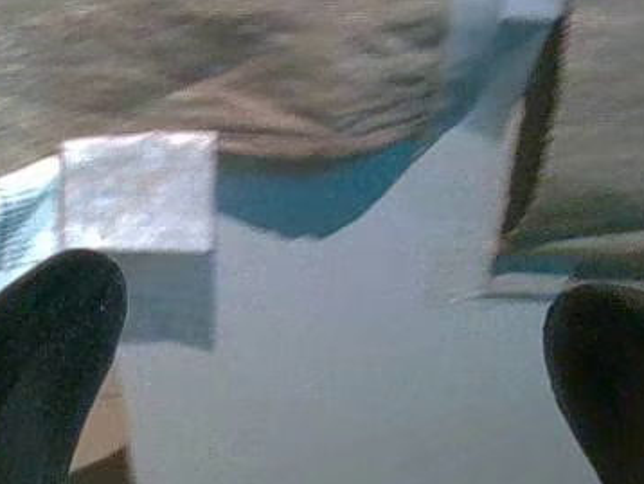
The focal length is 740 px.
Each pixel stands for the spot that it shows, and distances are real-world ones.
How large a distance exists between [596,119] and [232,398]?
0.273 m

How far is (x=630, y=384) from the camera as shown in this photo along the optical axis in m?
0.086

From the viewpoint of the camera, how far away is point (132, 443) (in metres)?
0.489

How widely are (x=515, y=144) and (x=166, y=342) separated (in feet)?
0.746

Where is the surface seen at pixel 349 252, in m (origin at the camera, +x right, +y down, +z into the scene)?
(0.015, 0.006, 0.398)

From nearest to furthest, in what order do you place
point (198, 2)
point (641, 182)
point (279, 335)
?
point (198, 2), point (641, 182), point (279, 335)

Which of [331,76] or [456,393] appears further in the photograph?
[456,393]

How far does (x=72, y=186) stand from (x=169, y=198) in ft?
0.142

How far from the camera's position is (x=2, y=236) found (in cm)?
30.1

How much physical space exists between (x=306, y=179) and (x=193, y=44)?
0.096 meters

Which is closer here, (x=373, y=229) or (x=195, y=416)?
(x=373, y=229)

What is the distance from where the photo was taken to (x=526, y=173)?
0.354 meters

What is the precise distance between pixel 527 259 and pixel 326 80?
0.521ft

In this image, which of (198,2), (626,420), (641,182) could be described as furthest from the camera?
(641,182)

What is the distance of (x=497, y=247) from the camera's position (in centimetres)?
39.7

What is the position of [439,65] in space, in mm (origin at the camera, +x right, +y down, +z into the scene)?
(50, -75, 314)

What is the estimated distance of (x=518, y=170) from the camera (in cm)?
35.9

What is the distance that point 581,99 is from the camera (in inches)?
12.55

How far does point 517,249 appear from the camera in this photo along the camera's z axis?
1.270ft

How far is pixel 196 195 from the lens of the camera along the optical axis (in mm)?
330

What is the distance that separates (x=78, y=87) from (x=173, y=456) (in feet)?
0.956

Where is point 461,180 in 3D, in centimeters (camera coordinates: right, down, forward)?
(7.0, -3.1, 37.3)

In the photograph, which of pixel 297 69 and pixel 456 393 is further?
pixel 456 393
